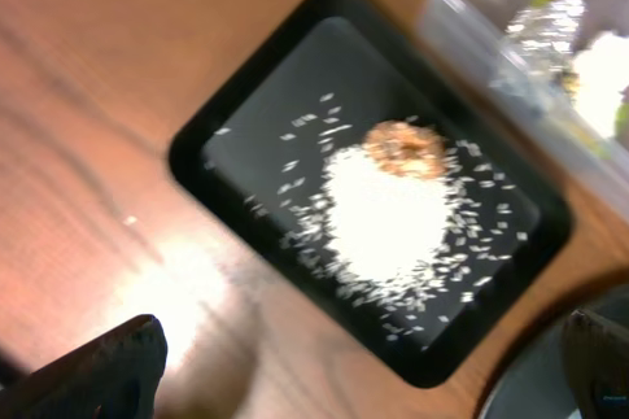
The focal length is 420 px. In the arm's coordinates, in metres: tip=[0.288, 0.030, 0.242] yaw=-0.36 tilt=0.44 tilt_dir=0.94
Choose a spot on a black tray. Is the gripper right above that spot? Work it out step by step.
Black tray: at (333, 53)
Going straight down, the gripper lands at: (324, 218)
Error right in the image: about 0.006 m
Error up in the image: about 0.132 m
Image right, in the arm's axes = (cos(yaw), sin(yaw)) = (cos(-0.36), sin(-0.36)) = (0.936, -0.352)
Image up, in the arm's axes = (-sin(yaw), cos(yaw)) = (0.352, 0.936)
Move = error right * image right + error up * image up = 0.006 * (0.936, -0.352) + 0.132 * (0.352, 0.936) = (0.052, 0.121) m
Goal = tip + move = (0.288, 0.030) + (0.052, 0.121) = (0.340, 0.151) m
Length of the move = sqrt(0.052^2 + 0.121^2) = 0.132 m
Lined up (within 0.02 m)? 0.132 >= 0.02, so no
